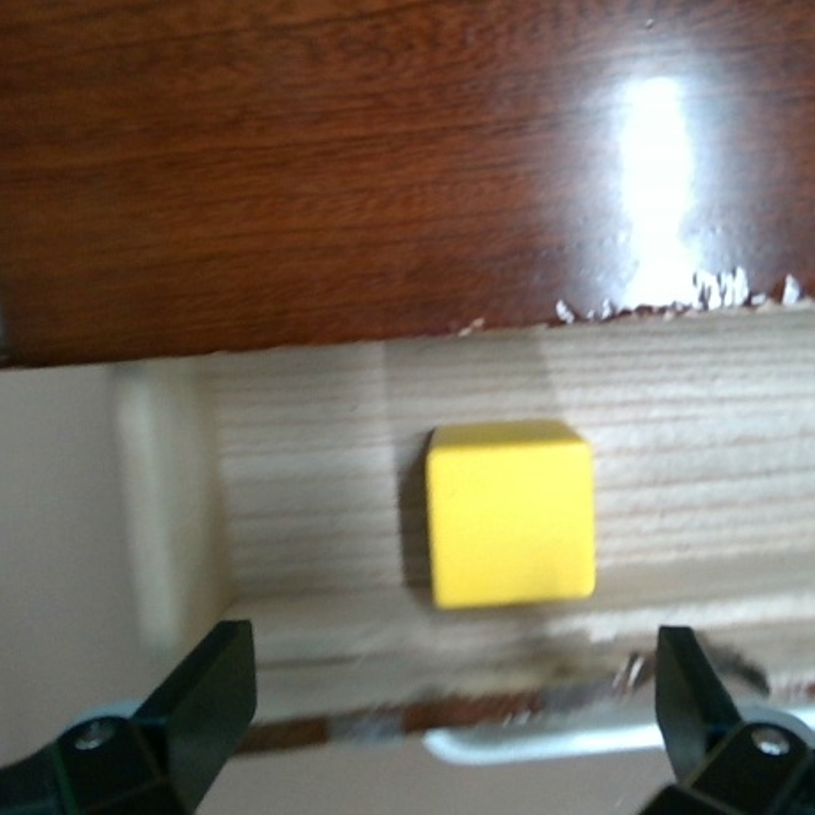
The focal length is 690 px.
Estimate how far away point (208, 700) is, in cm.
12.7
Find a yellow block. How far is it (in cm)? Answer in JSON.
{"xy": [509, 482], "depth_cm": 20.9}
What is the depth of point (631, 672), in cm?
20.9
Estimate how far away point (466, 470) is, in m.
0.208
